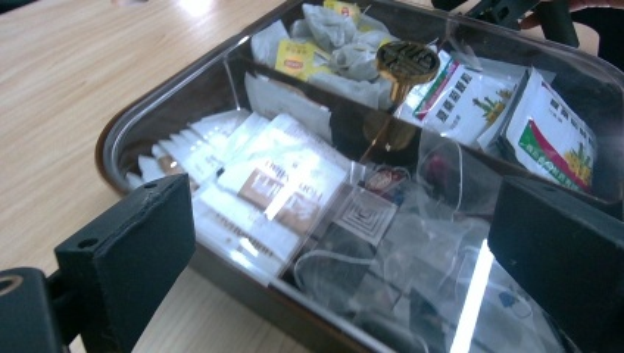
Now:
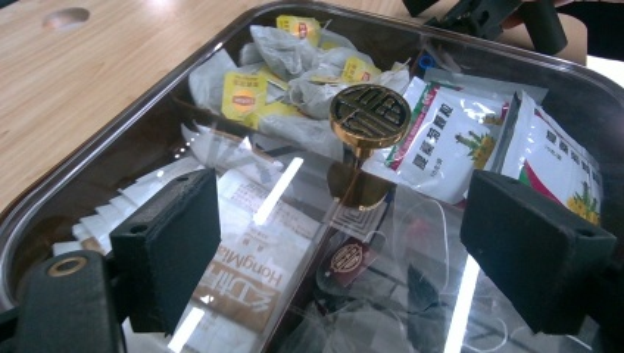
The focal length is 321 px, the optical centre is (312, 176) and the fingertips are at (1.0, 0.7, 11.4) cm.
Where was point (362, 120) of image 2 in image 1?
[401, 63]
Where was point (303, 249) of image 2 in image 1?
[341, 177]
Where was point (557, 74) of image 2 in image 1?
[564, 58]
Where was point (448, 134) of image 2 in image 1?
[466, 98]
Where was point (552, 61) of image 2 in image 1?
[561, 47]
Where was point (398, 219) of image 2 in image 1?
[423, 154]
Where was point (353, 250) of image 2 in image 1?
[384, 174]
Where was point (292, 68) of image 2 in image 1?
[335, 40]
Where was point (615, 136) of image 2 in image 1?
[611, 115]
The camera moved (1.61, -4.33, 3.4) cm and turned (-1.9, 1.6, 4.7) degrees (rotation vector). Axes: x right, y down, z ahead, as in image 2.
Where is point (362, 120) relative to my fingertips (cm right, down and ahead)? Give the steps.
In image 1: (401, 63)
Lens distortion: small
Without the rotation = (401, 63) rotated by (1.9, -1.6, -4.7) degrees = (382, 45)
Disparity in y = 45 - 120 = -75 px
Pixels from centre = 45 - 176 = -131 px
Depth = (focal length * move down - pixels from centre * move ahead) / disparity = (321 * (-4.33) - (-131) * 3.4) / (-75) = (-1389.93 - (-445.4)) / (-75) = -944.53 / (-75) = 12.6 cm
Right of the camera = (x - centre x) * depth / focal length = (362 - 312) * 12.6 / 321 = 2.0 cm
Down from the camera = (y - centre y) * depth / focal length = (120 - 176) * 12.6 / 321 = -2.2 cm
Offset = (right, down, depth) - fingertips = (2.0, -2.2, 12.6) - (1.0, 0.7, 11.4) = (1.0, -2.9, 1.2) cm
Is that point where the fingertips would close? no
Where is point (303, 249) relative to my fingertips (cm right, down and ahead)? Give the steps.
In image 1: (341, 177)
Lens distortion: small
Without the rotation = (341, 177) rotated by (1.9, -1.6, -4.7) degrees = (332, 164)
Disparity in y = 164 - 249 = -85 px
Pixels from centre = 164 - 176 = -12 px
Depth = (focal length * move down - pixels from centre * move ahead) / disparity = (321 * (-4.33) - (-12) * 3.4) / (-85) = (-1389.93 - (-40.8)) / (-85) = -1349.13 / (-85) = 15.9 cm
Right of the camera = (x - centre x) * depth / focal length = (303 - 312) * 15.9 / 321 = -0.4 cm
Down from the camera = (y - centre y) * depth / focal length = (249 - 176) * 15.9 / 321 = 3.6 cm
Offset = (right, down, depth) - fingertips = (-0.4, 3.6, 15.9) - (1.0, 0.7, 11.4) = (-1.4, 2.9, 4.5) cm
Is that point where the fingertips would close? no
